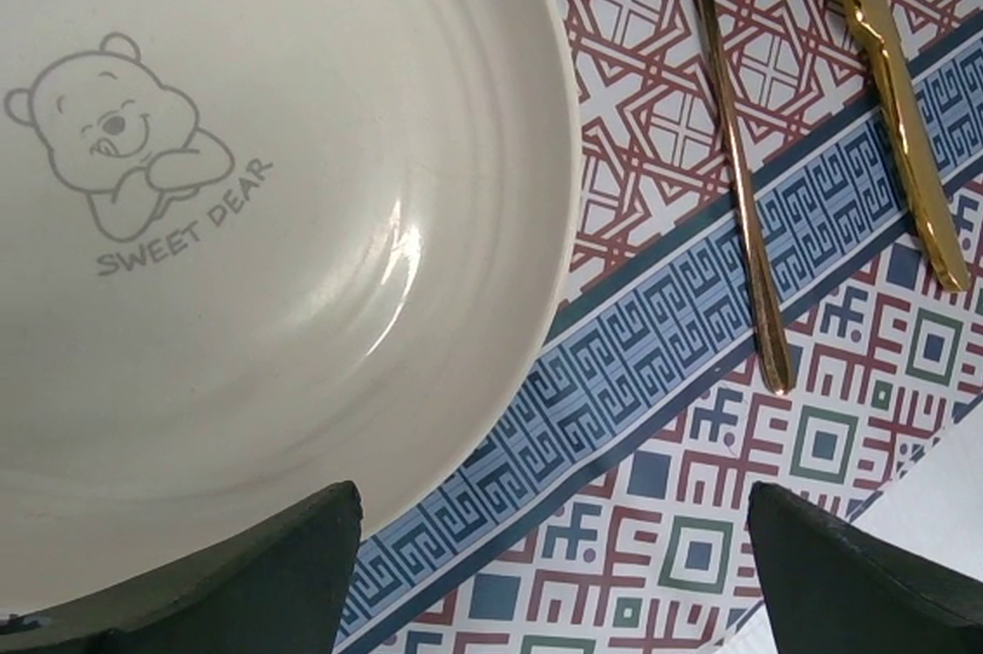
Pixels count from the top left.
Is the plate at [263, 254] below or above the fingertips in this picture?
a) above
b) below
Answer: a
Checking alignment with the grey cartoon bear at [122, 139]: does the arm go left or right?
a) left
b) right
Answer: a
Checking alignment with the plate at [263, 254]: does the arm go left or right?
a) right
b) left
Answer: b
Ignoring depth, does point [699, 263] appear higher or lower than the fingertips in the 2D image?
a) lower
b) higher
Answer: b
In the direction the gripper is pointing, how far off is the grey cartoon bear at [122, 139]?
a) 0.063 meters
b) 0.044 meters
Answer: a
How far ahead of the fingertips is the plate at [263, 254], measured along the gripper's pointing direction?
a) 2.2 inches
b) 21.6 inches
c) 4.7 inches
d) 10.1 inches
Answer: a
